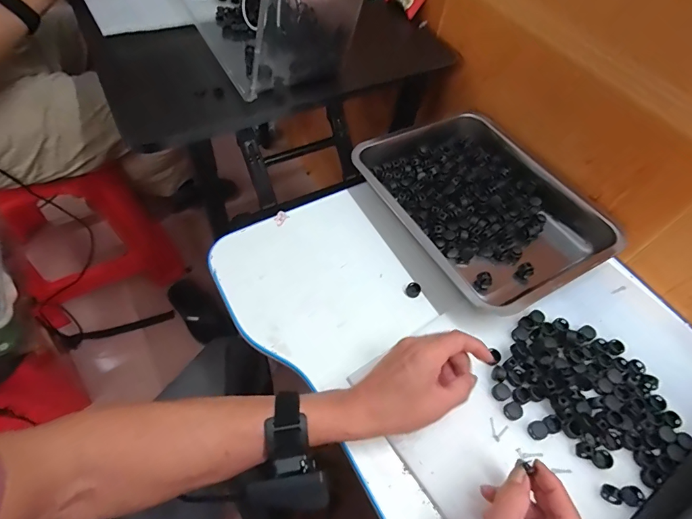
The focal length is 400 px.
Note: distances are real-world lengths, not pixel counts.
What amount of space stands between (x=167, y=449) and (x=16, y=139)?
688mm

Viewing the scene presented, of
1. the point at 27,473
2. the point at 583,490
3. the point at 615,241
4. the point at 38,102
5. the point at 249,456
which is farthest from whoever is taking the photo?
the point at 38,102

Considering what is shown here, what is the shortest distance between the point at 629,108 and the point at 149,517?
29.37 inches

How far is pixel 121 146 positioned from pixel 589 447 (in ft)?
3.00

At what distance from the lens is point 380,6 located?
704 millimetres

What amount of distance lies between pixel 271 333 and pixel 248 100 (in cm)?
29.3

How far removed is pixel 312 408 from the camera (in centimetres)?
35.8

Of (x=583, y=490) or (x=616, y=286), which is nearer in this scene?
(x=583, y=490)

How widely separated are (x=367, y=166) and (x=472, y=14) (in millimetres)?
292

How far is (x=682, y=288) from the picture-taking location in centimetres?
49.9

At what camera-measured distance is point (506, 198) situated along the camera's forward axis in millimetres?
562

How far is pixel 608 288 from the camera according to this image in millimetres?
505

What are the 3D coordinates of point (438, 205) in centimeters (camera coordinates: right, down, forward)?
(12.8, -7.4, 55.3)

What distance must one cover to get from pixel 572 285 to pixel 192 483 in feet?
1.53

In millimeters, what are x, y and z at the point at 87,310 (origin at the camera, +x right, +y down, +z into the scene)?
(-732, 144, 1133)

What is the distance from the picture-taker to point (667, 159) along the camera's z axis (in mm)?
462

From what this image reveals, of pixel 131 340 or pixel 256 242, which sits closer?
pixel 256 242

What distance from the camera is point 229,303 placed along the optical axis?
0.47m

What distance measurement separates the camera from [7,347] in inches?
28.80

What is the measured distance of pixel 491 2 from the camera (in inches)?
23.29

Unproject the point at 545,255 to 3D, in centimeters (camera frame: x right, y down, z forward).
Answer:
(26.9, -0.5, 54.2)

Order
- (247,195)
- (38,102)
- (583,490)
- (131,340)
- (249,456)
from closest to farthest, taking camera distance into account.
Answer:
(249,456) < (583,490) < (38,102) < (131,340) < (247,195)
